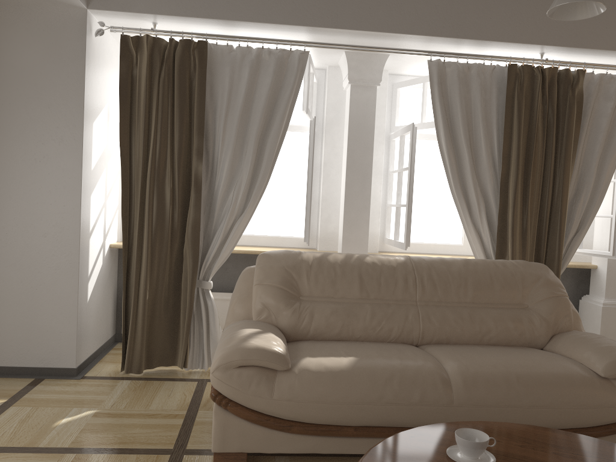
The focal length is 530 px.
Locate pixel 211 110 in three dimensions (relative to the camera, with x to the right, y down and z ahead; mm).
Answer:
(-644, -804, 3557)

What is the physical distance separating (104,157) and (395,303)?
2.30 m

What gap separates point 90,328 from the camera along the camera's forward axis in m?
3.64

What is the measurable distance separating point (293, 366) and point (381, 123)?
102 inches

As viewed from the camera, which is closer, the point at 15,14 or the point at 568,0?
the point at 568,0

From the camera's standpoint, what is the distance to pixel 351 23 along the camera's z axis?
342cm

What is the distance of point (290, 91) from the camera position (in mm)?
3563

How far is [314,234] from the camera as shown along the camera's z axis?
448 centimetres

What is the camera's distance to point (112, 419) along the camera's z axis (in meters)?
2.78

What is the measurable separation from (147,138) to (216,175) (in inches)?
19.8

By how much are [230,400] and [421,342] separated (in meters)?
1.12

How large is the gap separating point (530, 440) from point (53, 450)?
2.02 meters

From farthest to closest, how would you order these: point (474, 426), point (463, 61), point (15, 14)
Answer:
point (463, 61), point (15, 14), point (474, 426)

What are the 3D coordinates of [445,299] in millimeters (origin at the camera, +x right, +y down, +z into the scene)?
(758, 377, 2943)

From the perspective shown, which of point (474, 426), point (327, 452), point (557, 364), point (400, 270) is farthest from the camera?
point (400, 270)

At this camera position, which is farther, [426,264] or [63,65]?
[63,65]

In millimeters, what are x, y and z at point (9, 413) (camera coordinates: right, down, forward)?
(-1558, 954, 2789)

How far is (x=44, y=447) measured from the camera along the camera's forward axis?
2433 mm

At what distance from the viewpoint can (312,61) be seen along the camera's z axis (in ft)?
12.8

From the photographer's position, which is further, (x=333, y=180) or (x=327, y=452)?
(x=333, y=180)

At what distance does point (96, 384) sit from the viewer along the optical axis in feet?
10.8

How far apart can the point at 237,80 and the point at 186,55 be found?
1.18ft

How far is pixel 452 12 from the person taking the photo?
3.46 metres
